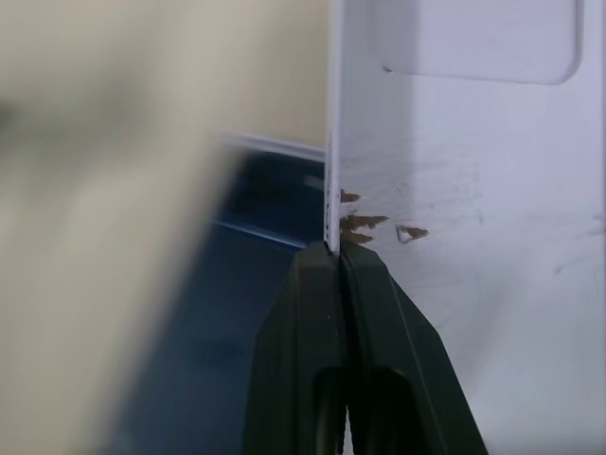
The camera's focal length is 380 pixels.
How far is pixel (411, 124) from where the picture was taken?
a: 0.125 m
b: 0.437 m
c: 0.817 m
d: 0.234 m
a
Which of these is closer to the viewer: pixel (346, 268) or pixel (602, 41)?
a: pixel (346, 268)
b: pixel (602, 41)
a
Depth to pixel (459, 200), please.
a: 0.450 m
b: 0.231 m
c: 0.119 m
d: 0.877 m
c
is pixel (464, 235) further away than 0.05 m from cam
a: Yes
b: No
a
